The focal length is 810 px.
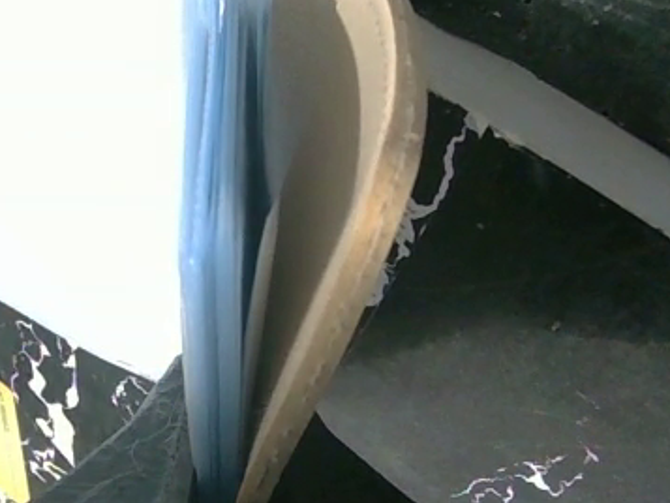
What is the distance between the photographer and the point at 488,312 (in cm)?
13.2

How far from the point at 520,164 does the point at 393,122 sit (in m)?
0.039

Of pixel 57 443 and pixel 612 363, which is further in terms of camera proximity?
pixel 57 443

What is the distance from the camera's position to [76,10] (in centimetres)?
12.7

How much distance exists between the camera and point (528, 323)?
0.423 feet

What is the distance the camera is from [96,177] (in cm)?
14.8

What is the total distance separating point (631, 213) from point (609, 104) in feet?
0.058

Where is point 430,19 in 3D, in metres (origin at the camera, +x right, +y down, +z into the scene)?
(0.014, -0.035, 0.126)

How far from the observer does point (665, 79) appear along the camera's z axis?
112 millimetres

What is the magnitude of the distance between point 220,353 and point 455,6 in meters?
0.069

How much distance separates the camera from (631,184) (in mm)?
113

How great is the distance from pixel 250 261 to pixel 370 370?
0.077 meters

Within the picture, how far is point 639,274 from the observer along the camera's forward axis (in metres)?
0.115

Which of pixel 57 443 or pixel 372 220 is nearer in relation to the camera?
pixel 372 220

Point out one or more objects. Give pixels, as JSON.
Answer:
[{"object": "cream cover", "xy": [348, 158]}]

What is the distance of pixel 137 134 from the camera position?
13.6cm

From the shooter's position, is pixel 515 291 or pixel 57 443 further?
pixel 57 443

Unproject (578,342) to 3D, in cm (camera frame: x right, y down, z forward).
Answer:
(3.6, 1.4, 12.6)
